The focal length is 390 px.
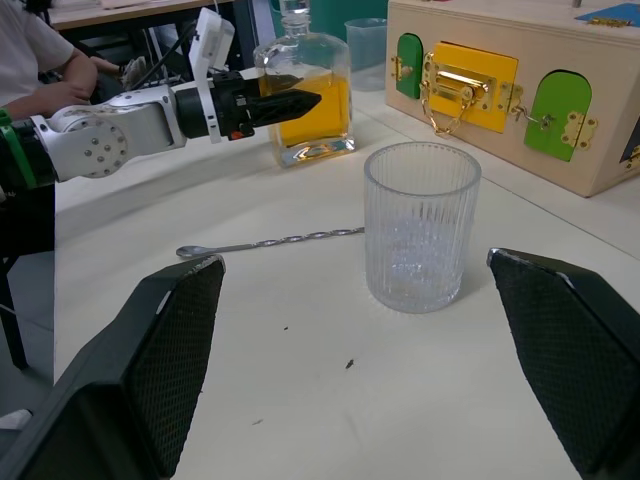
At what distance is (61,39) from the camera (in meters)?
1.03

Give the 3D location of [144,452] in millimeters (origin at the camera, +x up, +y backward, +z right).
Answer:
(-35, -64, -29)

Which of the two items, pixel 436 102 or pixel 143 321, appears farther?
pixel 436 102

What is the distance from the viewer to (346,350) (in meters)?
0.25

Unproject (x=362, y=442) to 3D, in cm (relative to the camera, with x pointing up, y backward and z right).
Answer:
(-10.6, -20.2, 2.3)

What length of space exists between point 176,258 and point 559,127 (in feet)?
1.15

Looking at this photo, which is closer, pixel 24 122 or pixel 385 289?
pixel 385 289

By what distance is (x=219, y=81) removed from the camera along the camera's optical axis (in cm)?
37.6

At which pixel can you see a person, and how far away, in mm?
(40, 70), 1006 mm

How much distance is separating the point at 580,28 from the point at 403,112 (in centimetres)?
24.5

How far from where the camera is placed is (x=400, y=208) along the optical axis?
22.3 centimetres

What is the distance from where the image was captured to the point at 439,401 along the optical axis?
8.48 inches

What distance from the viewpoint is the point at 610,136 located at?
31.0 centimetres

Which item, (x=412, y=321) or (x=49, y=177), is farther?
(x=49, y=177)

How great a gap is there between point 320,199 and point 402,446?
0.790 ft

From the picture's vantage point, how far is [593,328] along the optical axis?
0.07 m

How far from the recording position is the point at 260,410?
0.22 m

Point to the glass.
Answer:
(420, 225)

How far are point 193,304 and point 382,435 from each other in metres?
0.16
